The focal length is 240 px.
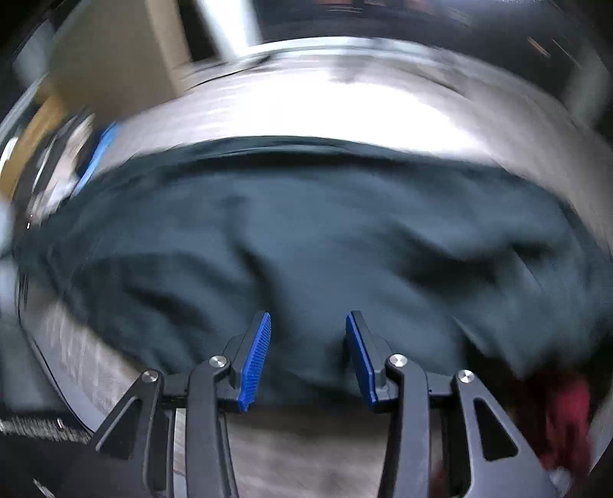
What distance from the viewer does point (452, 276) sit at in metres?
0.125

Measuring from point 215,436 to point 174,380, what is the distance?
0.032 metres

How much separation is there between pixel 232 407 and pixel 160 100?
0.637 metres

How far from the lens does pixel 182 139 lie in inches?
12.74

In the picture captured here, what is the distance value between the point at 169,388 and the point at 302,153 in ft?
0.597

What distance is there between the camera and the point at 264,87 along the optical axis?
33.6cm

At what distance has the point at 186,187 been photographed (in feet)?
0.626

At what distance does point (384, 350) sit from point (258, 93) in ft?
1.365

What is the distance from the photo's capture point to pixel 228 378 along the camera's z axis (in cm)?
6.9

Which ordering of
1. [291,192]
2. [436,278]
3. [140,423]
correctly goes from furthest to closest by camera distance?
[291,192] → [436,278] → [140,423]

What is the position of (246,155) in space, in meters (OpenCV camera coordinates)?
(-0.053, -0.086, 0.189)

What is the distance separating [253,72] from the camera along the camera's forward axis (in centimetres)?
37.5

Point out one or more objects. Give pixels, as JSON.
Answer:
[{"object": "trousers", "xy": [307, 238]}]

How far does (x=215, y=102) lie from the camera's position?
351mm

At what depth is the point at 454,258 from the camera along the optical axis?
0.127m

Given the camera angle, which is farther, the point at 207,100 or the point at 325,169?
the point at 207,100

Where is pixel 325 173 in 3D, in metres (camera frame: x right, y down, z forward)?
(0.014, -0.064, 0.179)

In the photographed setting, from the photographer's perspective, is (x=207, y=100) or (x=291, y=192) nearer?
(x=291, y=192)
